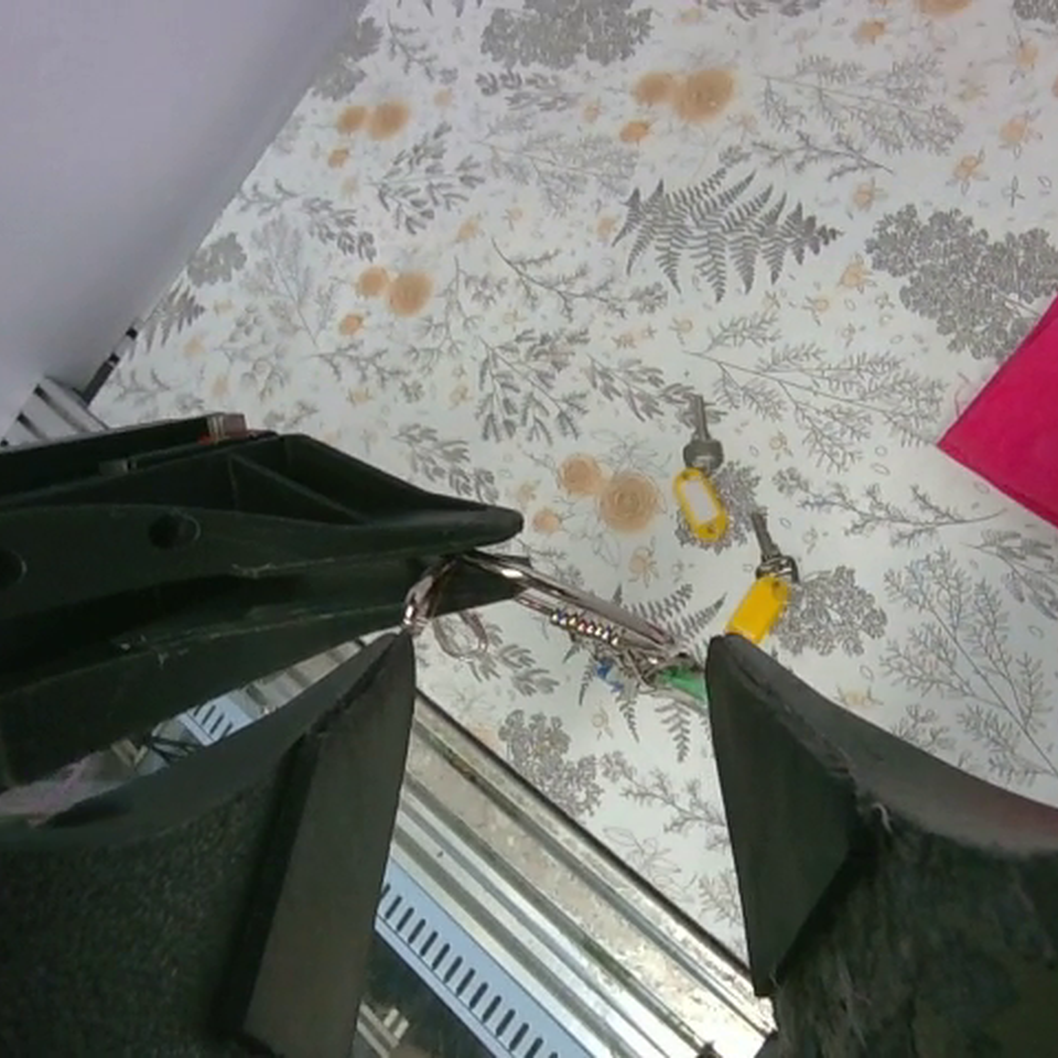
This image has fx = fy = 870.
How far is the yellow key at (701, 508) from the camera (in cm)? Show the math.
Physical size ≈ 5.1 cm
Opposite edges: (683, 470), (718, 541)
Apparent size = √((718 − 683)² + (541 − 470)²) = 79 px
Distance = focal length × physical size ÷ apparent size = 870 × 5.1 ÷ 79 = 56.2 cm
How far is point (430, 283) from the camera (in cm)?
67.2
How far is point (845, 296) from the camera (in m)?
0.546
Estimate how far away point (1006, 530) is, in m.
0.475
